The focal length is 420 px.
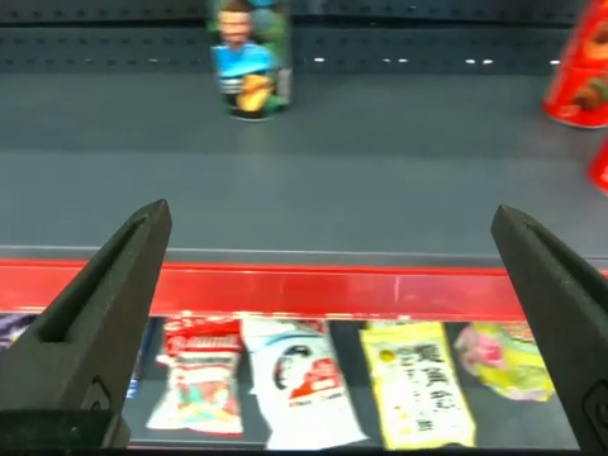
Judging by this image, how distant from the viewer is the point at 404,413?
569mm

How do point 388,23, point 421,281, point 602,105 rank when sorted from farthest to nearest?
point 388,23 → point 602,105 → point 421,281

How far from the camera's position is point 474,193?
1.077 feet

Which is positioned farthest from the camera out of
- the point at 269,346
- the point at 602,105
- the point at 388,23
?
the point at 269,346

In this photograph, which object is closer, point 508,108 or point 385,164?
point 385,164

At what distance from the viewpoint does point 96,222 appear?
30.4 centimetres

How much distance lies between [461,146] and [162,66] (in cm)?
34.2

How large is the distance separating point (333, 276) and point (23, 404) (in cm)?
22.0

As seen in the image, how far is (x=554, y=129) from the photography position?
0.40 meters

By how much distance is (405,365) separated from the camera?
61.5cm

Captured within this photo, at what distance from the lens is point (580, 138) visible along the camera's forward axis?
39.0 centimetres

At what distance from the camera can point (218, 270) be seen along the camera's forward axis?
27.6cm

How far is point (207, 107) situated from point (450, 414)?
0.50 metres

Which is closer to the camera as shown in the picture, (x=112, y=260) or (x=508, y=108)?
(x=112, y=260)

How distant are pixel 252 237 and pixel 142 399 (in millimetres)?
433

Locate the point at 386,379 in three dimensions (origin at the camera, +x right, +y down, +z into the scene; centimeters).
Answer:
(12.0, 21.9, 60.1)

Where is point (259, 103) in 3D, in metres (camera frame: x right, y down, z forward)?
(-0.042, -0.116, 0.394)

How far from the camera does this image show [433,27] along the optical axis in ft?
1.51

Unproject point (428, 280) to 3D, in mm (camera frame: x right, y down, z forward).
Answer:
(82, 35, 276)

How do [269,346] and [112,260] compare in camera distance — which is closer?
[112,260]

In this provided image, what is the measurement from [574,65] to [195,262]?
371 millimetres

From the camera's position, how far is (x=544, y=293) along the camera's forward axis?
104 mm

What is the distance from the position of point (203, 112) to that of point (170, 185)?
0.12 metres
